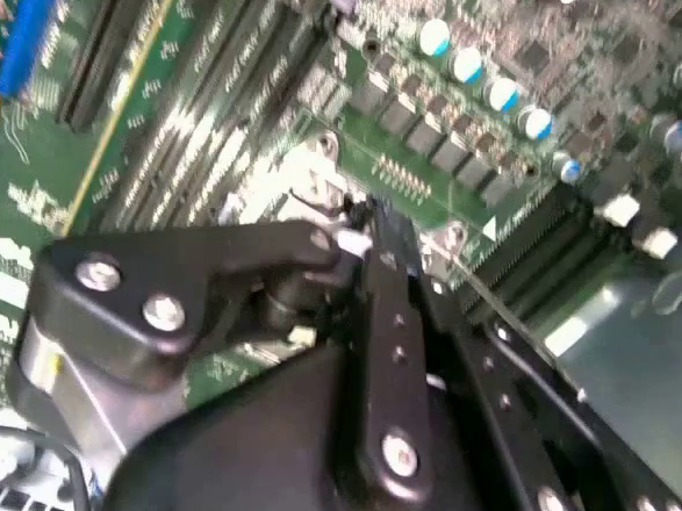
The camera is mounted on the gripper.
Between the surface at (207, 473) and the surface at (354, 234), which is further from where the shot was taken?
A. the surface at (354, 234)
B. the surface at (207, 473)
-> A. the surface at (354, 234)
Distance from the surface at (354, 234) to the surface at (349, 200)?
A. 1.9cm
B. 3.5cm
-> A. 1.9cm
distance the surface at (503, 170) and the surface at (207, 473)
A. 57.9cm
B. 121.3cm
C. 13.2cm
D. 27.7cm
-> C. 13.2cm
From where the camera stands, is the surface at (503, 170) or the surface at (225, 243) closer?
A. the surface at (225, 243)
B. the surface at (503, 170)
-> A. the surface at (225, 243)
please estimate depth for the surface at (257, 127)
A. 31.4cm
B. 14.6cm
-> B. 14.6cm
Straight-line distance, the surface at (225, 243) to the surface at (591, 504)?
A. 8.9cm
B. 2.4cm
C. 4.6cm
D. 17.1cm
-> A. 8.9cm
Give me the depth of the surface at (591, 504).
A. 8.7cm
B. 3.8cm
C. 13.2cm
D. 5.7cm
-> A. 8.7cm
